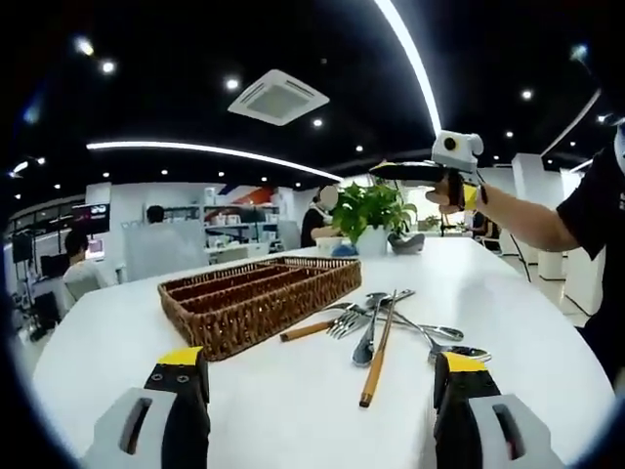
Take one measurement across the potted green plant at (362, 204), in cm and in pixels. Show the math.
True size ≈ 25.3 cm
Edges: (346, 188), (389, 232)
Size in the image = √((389 − 346)² + (232 − 188)²) = 62 px
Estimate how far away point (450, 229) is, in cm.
261.3
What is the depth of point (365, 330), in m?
0.23
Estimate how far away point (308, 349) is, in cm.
19.9
